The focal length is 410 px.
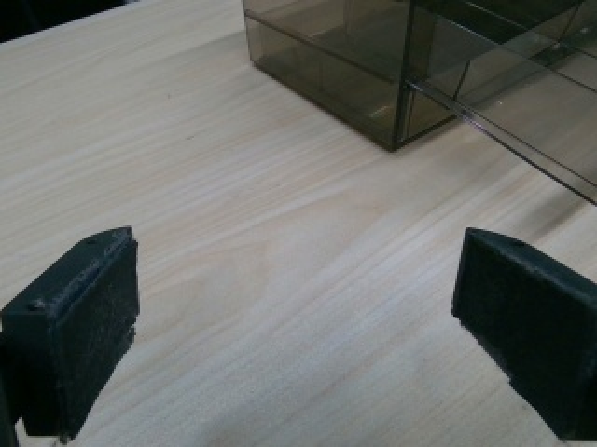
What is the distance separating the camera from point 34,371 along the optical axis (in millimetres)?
64

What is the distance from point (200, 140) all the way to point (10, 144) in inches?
5.73

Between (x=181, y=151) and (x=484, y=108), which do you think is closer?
(x=484, y=108)

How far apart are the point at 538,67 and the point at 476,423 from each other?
0.15 metres

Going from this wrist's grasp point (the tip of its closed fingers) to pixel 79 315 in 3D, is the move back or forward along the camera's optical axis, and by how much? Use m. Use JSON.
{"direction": "back", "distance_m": 0.045}

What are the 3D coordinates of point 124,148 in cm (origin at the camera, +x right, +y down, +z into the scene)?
(-12.1, -5.3, 27.1)

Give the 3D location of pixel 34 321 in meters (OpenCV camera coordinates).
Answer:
(-0.042, 0.016, 0.061)

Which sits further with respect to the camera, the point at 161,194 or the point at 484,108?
the point at 161,194

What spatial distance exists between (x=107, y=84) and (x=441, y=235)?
28.8 cm

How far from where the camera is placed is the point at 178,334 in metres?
0.18

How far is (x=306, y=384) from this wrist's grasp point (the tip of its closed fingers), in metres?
0.08

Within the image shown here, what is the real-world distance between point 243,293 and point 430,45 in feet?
0.52

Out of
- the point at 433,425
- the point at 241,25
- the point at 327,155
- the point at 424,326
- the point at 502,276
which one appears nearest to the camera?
the point at 502,276

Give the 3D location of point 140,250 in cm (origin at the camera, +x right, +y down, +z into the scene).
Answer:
(-8.6, 1.5, 21.3)

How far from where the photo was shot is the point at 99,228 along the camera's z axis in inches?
8.84

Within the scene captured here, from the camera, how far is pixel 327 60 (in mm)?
265

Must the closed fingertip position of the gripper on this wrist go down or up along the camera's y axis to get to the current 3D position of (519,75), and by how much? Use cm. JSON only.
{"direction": "up", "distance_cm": 7.4}

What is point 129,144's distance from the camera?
0.27 meters

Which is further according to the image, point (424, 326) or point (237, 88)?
point (237, 88)

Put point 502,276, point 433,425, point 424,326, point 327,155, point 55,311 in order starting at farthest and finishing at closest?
point 327,155 > point 424,326 > point 433,425 > point 502,276 > point 55,311

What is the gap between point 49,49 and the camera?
14.95 inches

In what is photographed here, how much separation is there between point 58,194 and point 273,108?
0.514 ft

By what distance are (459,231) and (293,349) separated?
107 millimetres

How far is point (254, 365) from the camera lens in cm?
17.0

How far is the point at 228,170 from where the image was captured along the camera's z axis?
0.827 ft

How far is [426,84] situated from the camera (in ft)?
0.73

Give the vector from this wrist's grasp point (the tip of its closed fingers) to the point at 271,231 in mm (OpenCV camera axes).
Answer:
(-14, -3, 105)
